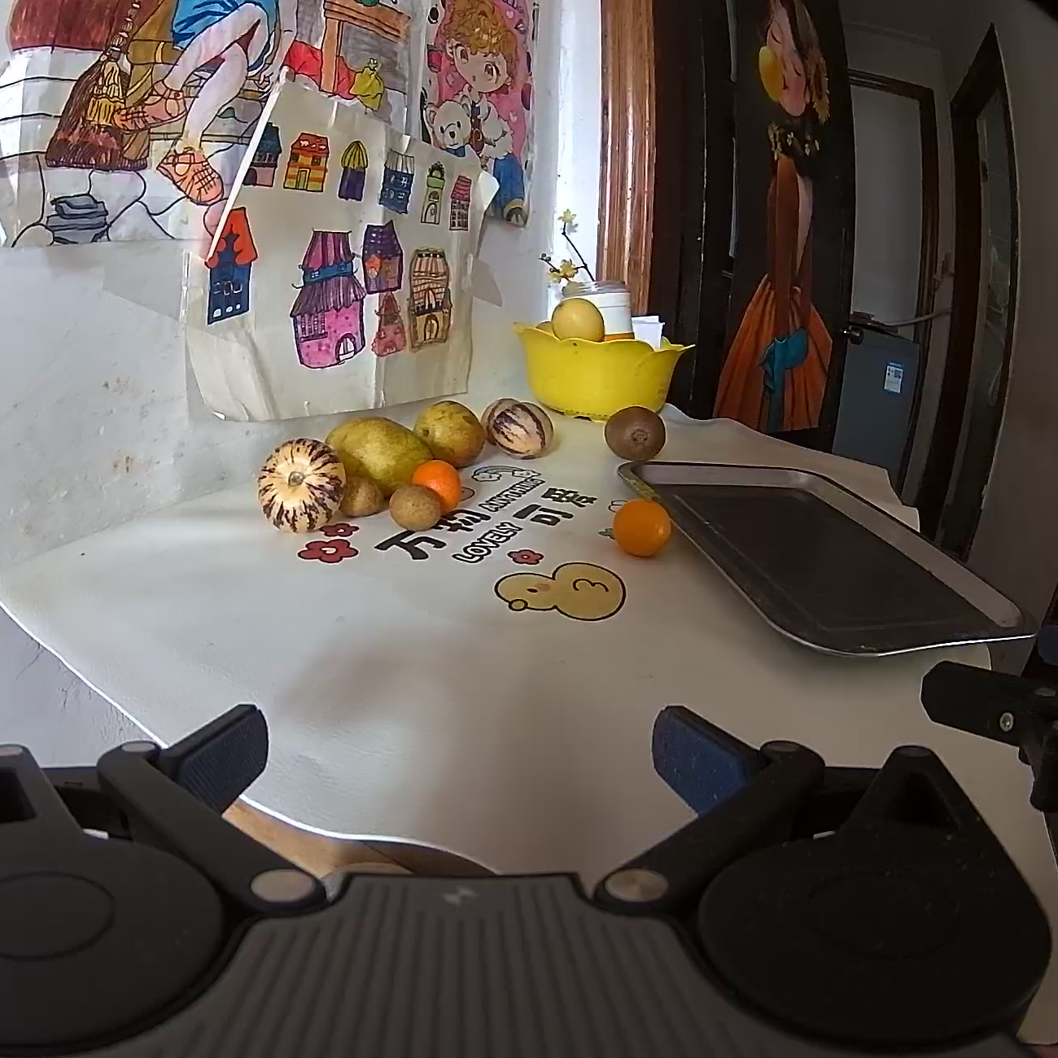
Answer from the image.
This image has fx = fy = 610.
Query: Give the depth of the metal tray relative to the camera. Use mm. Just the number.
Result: 328
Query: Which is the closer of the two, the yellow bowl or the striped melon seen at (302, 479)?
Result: striped melon
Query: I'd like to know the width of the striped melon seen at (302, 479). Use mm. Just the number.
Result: 48
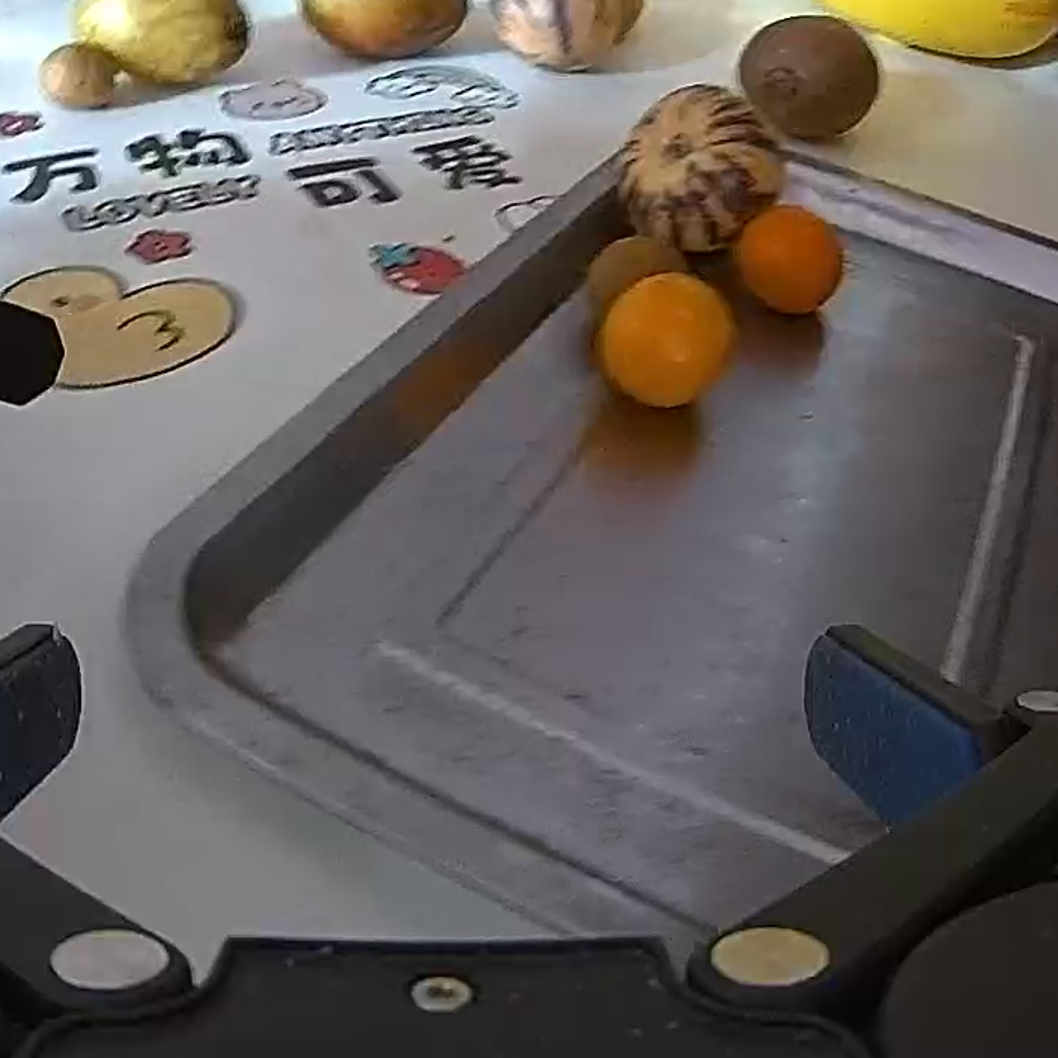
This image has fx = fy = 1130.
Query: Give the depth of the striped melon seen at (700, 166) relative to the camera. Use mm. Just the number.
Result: 323
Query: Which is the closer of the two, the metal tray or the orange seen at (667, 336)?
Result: metal tray
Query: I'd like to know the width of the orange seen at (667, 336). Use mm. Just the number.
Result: 34
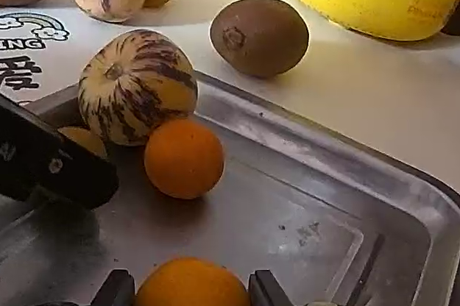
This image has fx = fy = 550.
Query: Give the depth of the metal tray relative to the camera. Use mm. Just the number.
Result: 233
